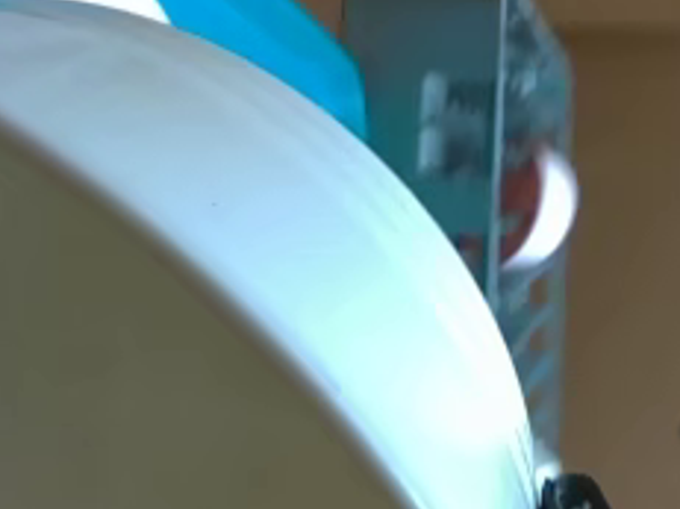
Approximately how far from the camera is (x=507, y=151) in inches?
27.99

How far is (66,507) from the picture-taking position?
139 mm

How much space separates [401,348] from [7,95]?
0.03 m

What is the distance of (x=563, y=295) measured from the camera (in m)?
1.24

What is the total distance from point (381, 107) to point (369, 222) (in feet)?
1.73

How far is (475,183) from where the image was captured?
592 mm

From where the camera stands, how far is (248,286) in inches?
2.55

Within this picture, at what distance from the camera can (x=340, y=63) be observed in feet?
1.79

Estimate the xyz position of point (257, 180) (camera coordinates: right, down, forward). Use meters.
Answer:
(-0.006, -0.006, 0.078)

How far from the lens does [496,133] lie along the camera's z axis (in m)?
0.59

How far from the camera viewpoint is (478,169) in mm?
591

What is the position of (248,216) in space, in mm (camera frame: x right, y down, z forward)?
(-6, -3, 72)

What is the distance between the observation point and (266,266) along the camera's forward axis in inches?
2.69

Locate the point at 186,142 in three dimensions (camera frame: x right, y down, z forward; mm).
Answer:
(-11, -9, 75)
